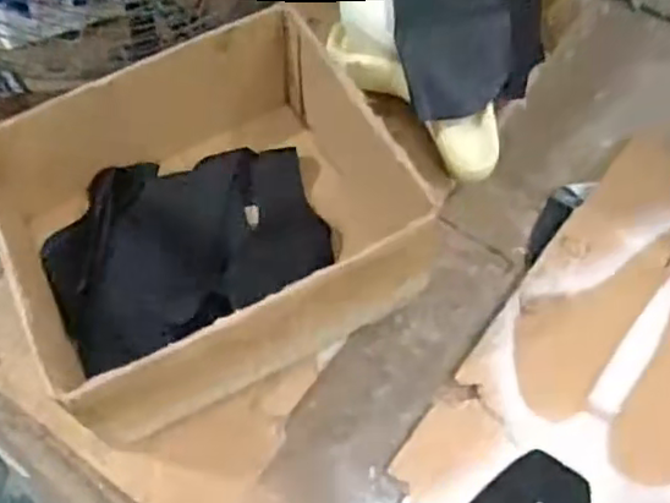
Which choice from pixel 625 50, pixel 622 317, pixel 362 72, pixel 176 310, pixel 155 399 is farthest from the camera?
pixel 625 50

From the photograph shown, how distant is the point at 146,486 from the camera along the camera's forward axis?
641mm

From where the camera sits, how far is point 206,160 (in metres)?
0.778

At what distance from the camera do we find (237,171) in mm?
769

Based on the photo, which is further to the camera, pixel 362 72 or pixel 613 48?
pixel 613 48

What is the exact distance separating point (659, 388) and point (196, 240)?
0.435 meters

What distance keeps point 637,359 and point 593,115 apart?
27.6 centimetres

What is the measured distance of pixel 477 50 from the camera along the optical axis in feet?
2.506

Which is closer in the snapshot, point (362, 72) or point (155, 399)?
point (155, 399)

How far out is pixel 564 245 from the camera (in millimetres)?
762

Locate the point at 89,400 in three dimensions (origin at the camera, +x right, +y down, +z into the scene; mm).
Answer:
(-177, 108, 549)

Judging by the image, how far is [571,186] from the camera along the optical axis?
2.635 feet

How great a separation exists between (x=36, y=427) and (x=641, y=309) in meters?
0.564

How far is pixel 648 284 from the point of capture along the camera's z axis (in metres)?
0.755

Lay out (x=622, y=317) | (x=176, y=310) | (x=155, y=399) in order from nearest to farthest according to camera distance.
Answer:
1. (x=155, y=399)
2. (x=176, y=310)
3. (x=622, y=317)

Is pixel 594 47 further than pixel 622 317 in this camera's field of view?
Yes

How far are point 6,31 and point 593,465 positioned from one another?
3.745ft

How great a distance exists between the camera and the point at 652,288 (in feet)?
2.474

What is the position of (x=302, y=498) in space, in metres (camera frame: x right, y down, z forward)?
(-0.027, 0.204, 0.640)

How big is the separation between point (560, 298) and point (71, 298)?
1.474 ft

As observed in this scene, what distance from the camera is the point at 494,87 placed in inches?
30.67

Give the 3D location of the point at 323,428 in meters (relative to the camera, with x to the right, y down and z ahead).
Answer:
(-0.010, 0.153, 0.671)

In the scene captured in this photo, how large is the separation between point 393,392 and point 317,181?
8.73 inches
